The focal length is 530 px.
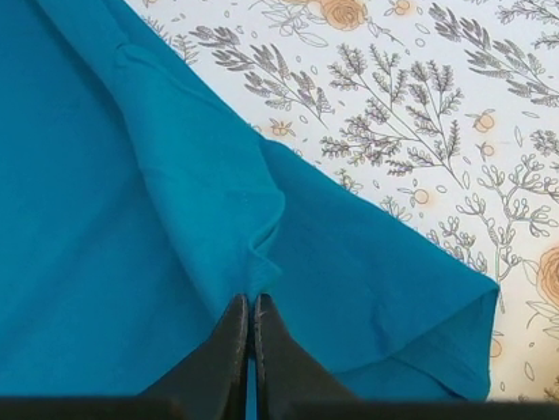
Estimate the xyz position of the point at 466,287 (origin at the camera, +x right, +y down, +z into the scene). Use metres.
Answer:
(0.101, 0.042, 0.291)

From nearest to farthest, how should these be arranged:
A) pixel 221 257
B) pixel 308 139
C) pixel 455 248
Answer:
pixel 221 257
pixel 455 248
pixel 308 139

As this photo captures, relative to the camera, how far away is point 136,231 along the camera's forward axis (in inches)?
12.06

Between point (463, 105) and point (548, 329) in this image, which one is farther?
point (463, 105)

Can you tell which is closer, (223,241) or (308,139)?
(223,241)

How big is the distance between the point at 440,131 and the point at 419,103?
2.2 cm

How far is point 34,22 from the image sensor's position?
353mm

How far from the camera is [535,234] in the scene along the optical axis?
32.0 centimetres

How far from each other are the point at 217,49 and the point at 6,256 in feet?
0.605

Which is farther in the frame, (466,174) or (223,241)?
(466,174)

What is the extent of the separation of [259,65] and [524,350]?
23.3 cm

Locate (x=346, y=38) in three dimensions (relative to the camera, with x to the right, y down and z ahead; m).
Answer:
(0.044, -0.113, 0.362)

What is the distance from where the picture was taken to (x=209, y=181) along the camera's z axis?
0.214 metres

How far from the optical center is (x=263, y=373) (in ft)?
0.295

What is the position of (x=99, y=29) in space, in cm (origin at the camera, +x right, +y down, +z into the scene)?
(-10.4, -10.4, 30.8)

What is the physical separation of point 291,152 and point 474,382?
16.0cm

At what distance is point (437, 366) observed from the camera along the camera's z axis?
280mm

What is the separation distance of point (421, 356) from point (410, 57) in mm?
194

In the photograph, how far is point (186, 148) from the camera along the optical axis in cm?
22.3

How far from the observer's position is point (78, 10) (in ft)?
1.046

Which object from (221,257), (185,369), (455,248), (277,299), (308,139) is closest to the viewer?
(185,369)

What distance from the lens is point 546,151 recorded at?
0.340 m

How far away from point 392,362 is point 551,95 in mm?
206
